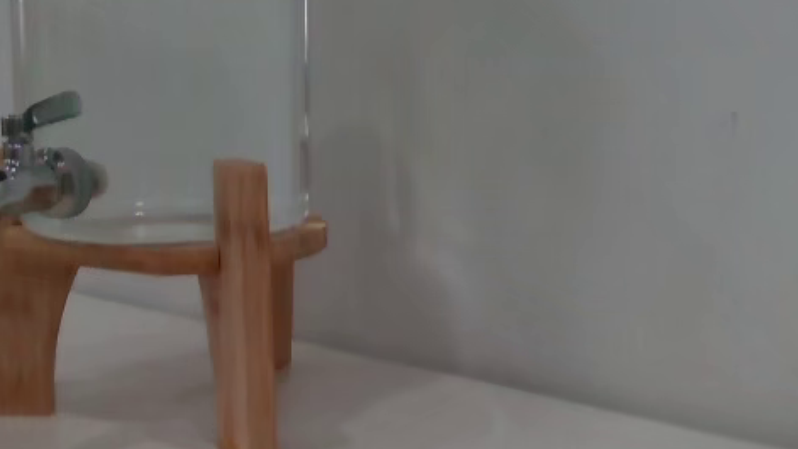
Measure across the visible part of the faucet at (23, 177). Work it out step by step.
Actual size ≈ 4.4 cm
Edge pixels: (4, 118), (34, 211)
Size in the image = √((34 - 4)² + (211 - 118)²) = 98 px
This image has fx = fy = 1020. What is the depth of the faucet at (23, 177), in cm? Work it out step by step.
Distance from the camera = focal length × actual size / size in the image = 1020 × 4.4 / 98 = 45.8 cm
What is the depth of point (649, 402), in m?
0.564
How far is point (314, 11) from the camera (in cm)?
67.3
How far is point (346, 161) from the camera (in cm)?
67.2
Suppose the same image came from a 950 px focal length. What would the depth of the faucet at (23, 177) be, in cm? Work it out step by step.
Distance from the camera = focal length × actual size / size in the image = 950 × 4.4 / 98 = 42.7 cm
